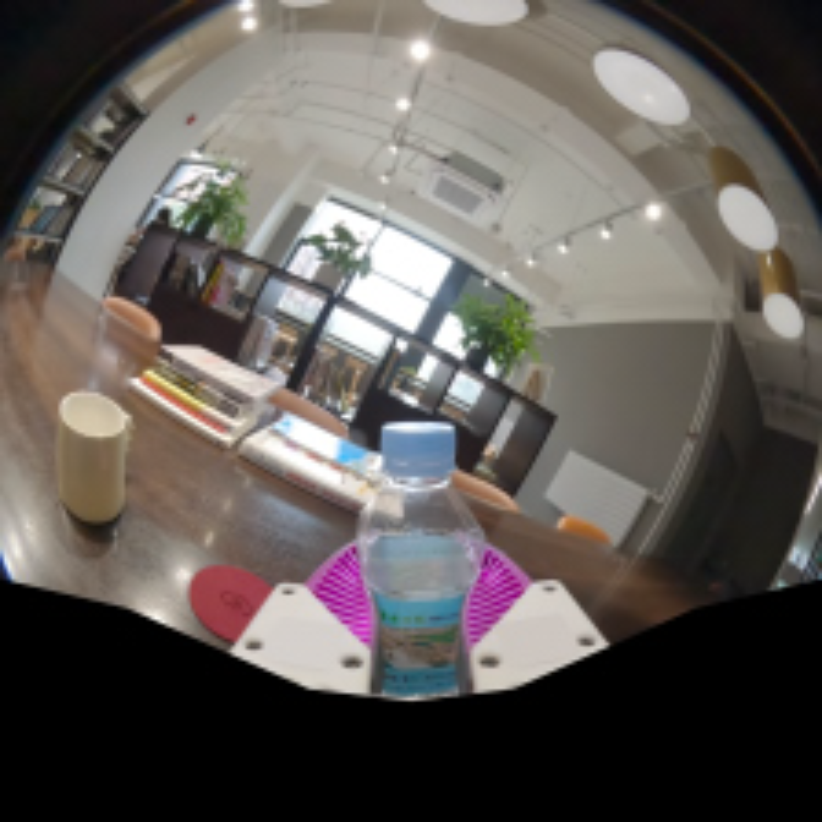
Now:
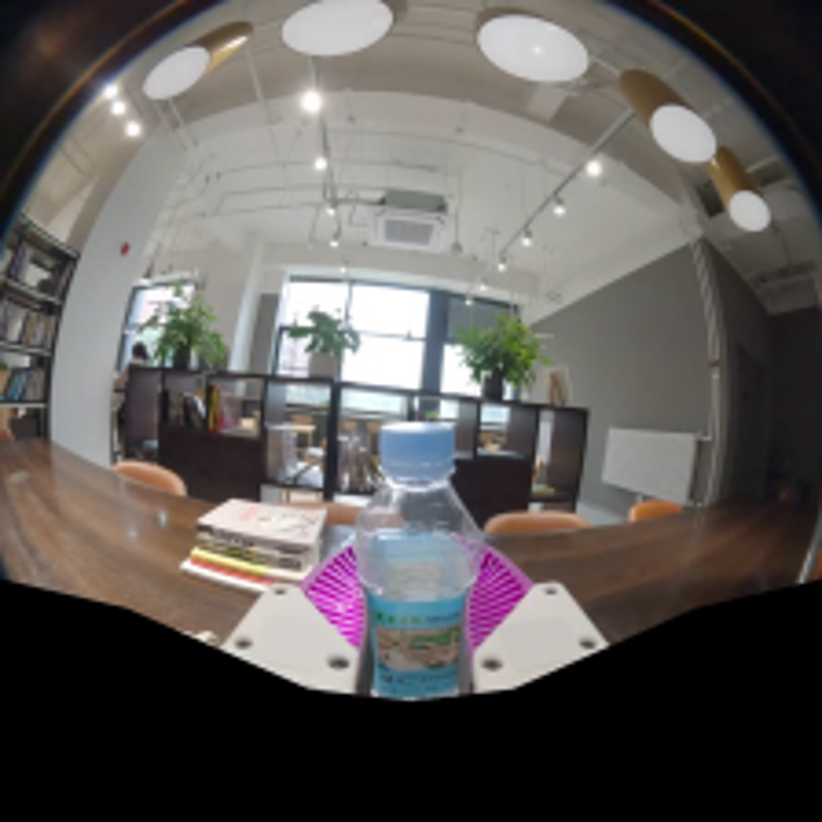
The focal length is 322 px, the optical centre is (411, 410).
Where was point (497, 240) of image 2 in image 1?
[536, 238]
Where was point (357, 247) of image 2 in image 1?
[404, 192]
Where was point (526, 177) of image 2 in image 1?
[589, 195]
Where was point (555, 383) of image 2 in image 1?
[536, 379]
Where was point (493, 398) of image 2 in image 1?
[473, 367]
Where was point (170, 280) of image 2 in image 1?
[218, 162]
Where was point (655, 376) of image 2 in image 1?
[631, 421]
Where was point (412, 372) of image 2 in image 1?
[408, 326]
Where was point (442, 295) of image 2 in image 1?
[464, 267]
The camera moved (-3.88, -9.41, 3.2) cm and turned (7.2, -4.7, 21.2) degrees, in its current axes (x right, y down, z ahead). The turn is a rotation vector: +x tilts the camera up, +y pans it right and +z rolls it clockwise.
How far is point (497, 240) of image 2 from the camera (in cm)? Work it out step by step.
Same point in image 1: (536, 238)
Lens distortion: too large to triangulate
Depth by eye ~ 494.3 cm
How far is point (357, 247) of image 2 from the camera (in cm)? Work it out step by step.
Same point in image 1: (404, 192)
Lens distortion: too large to triangulate
Depth by eye ~ 572.0 cm
